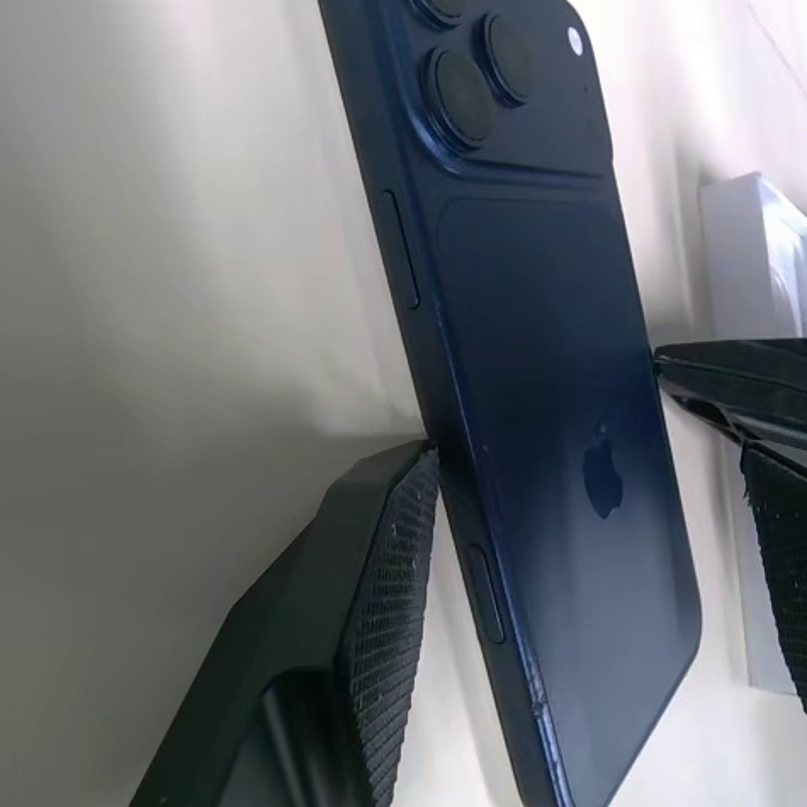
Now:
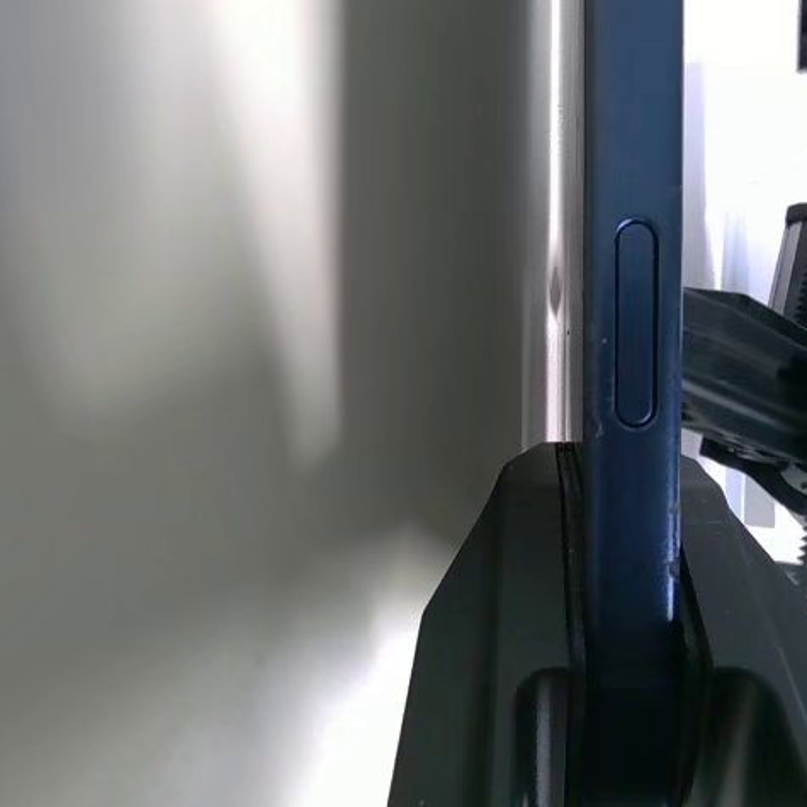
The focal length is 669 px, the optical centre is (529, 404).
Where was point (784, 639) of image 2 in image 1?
on the gripper
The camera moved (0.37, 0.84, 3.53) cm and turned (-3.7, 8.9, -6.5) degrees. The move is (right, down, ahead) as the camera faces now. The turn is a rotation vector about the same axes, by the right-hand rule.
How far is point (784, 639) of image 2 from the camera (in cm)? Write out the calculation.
Match in image 1: it moves with the camera, so can't triangulate
Depth by eye ≈ 6.2 cm
